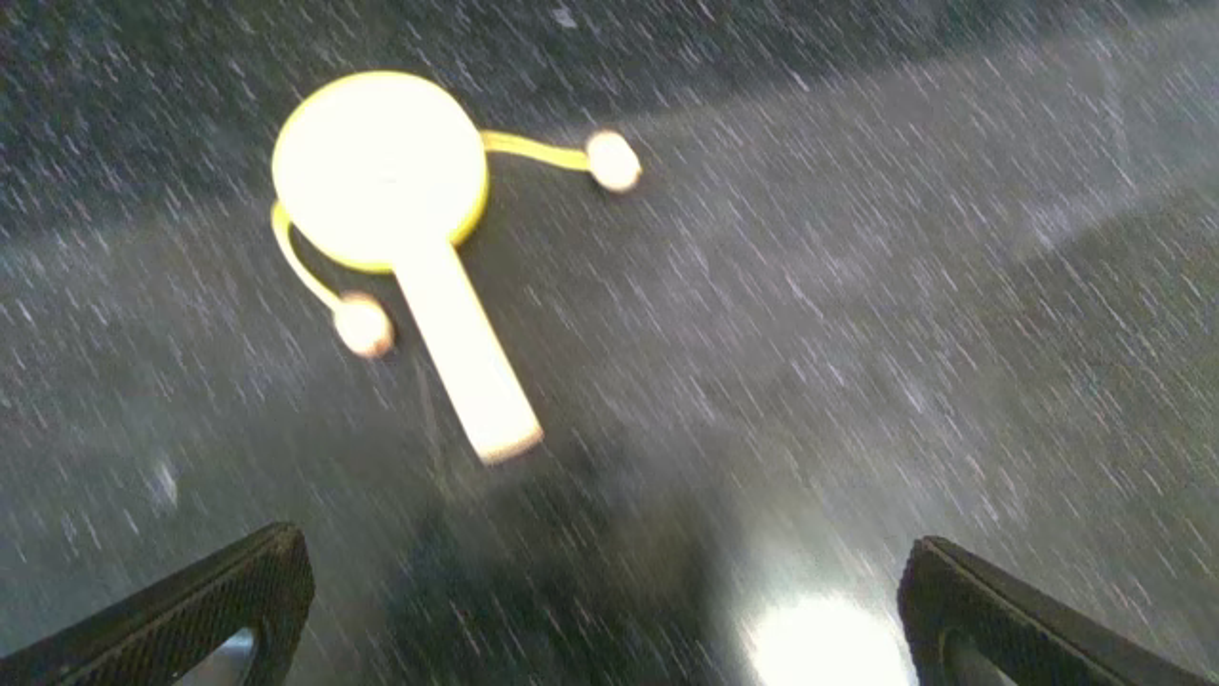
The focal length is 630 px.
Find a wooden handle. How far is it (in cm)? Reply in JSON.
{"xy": [480, 382], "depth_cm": 13.6}
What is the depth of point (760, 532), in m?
0.15
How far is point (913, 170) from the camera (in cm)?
18.0
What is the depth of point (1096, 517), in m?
0.15
